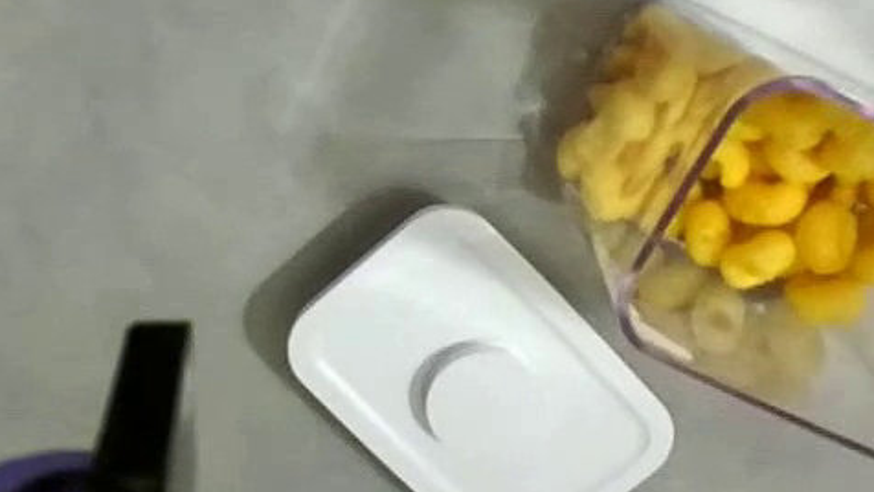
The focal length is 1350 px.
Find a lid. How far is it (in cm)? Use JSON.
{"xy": [450, 358], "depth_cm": 56.1}
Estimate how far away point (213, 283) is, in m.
0.586
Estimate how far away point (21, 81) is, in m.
0.552
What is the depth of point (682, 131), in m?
0.501
